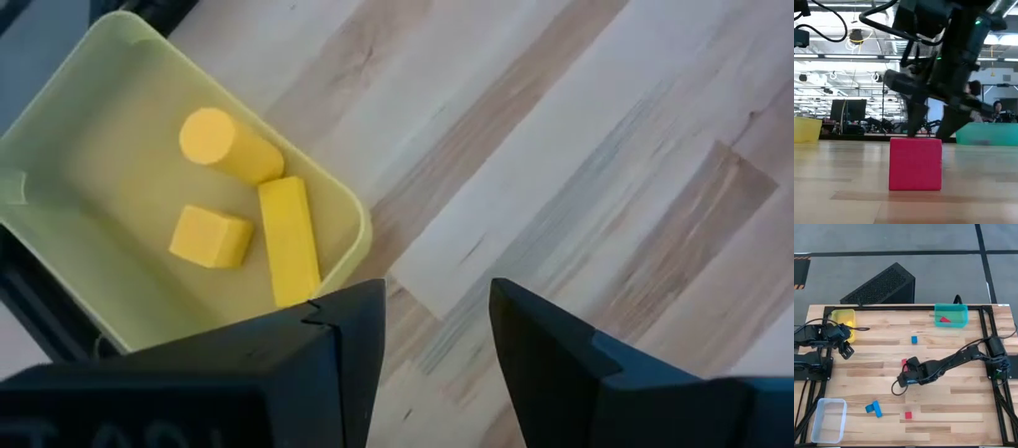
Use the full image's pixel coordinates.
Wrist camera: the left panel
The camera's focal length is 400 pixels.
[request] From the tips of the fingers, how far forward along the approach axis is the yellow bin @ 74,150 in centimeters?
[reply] 16.0 cm
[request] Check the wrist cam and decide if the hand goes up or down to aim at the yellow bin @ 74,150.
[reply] Up
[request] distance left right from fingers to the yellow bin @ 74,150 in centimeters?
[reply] Left: 22.0 cm
